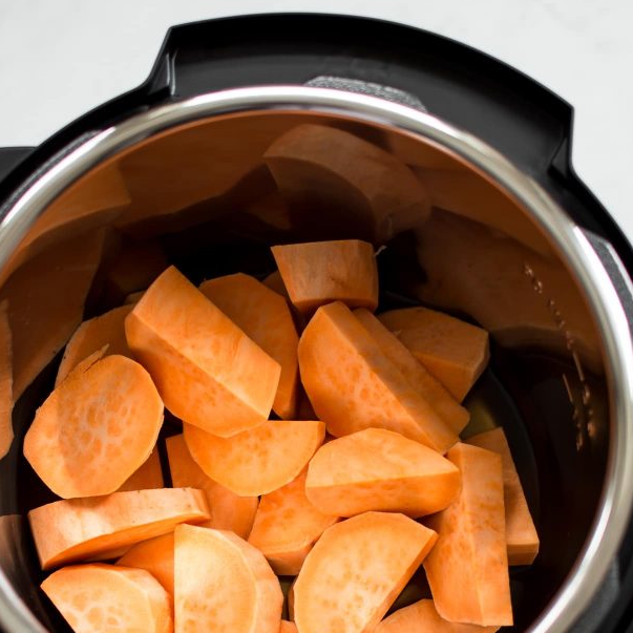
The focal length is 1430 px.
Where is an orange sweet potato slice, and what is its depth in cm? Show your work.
Location: (471, 544)
Edge pixels: (469, 621), (473, 448)
Size in the image = sqrt((473 - 469)^2 + (621 - 448)^2) = 173 px
Physical size: about 6.8 cm
Depth = focal length * physical size / size in the image = 1430 * 6.8 / 173 = 56.2 cm
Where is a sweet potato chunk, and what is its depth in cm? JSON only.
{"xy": [222, 609], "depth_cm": 55.8}
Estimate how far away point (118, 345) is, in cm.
58.9
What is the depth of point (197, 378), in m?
0.566
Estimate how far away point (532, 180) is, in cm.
50.3
